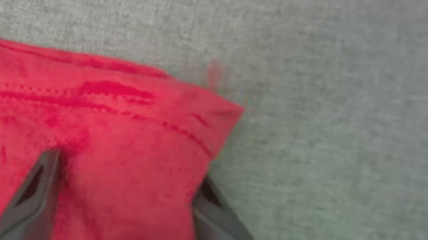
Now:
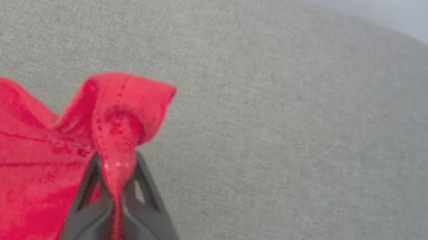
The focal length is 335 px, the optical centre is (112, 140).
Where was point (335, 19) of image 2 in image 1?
out of view
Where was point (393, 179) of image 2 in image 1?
out of view
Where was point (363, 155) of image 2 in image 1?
out of view
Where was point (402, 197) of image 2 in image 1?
out of view
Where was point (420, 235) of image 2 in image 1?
out of view
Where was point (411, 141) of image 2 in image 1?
out of view
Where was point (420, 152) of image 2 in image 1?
out of view
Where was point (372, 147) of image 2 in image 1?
out of view
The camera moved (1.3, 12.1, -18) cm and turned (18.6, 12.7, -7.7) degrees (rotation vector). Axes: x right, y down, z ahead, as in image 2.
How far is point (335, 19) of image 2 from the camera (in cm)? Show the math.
Match in image 1: out of view, so can't triangulate
Depth ≈ 31.8 cm
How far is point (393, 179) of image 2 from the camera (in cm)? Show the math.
Match in image 1: out of view, so can't triangulate
Depth ≈ 25.2 cm
